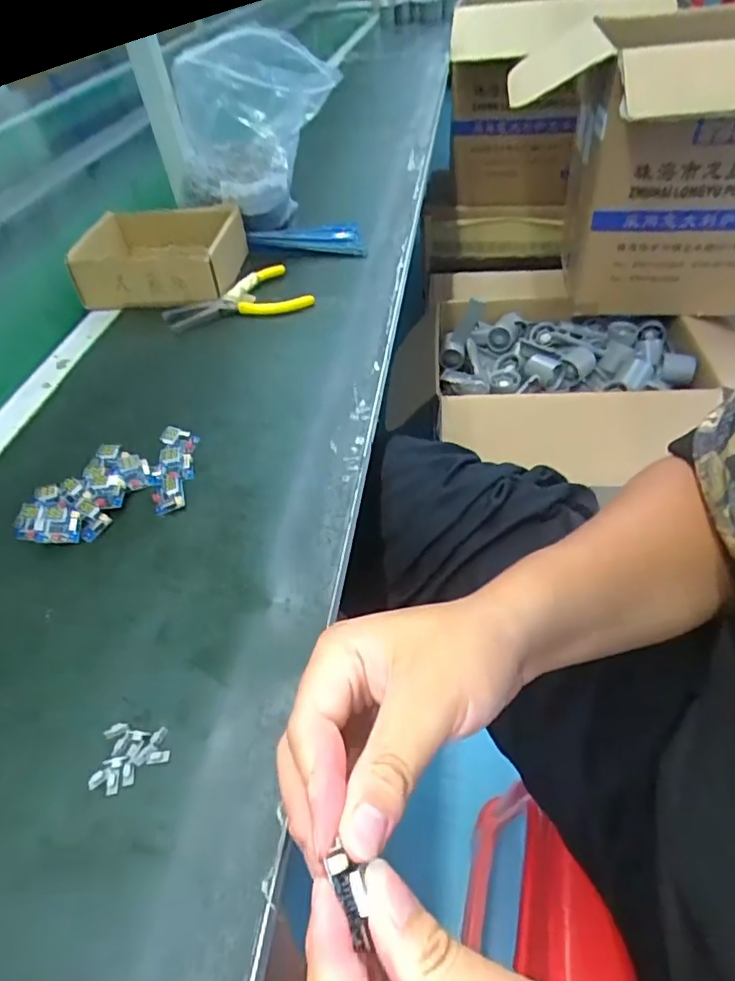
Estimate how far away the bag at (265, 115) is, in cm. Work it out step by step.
Edge pixels: (257, 26), (257, 229)
Actual size across the view ≈ 23.1 cm
Apparent size = 229 - 26 = 203 px
Focal length ≈ 560 px
Depth = focal length × actual size / apparent size = 560 × 23.1 / 203 = 63.7 cm
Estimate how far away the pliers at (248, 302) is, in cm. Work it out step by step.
Edge pixels: (171, 329), (310, 294)
Actual size across the view ≈ 15.1 cm
Apparent size = √((310 - 171)² + (329 - 294)²) = 143 px
Depth = focal length × actual size / apparent size = 560 × 15.1 / 143 = 59.1 cm
